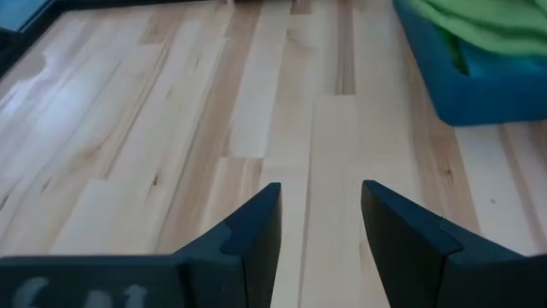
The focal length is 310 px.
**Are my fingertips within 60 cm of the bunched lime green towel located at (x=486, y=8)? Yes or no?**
Yes.

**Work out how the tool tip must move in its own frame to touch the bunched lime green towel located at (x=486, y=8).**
16.2 cm to the right, then 7.6 cm up, then 19.5 cm forward.

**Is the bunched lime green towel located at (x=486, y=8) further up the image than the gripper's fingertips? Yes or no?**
Yes.

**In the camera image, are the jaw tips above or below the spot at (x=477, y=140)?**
Below.

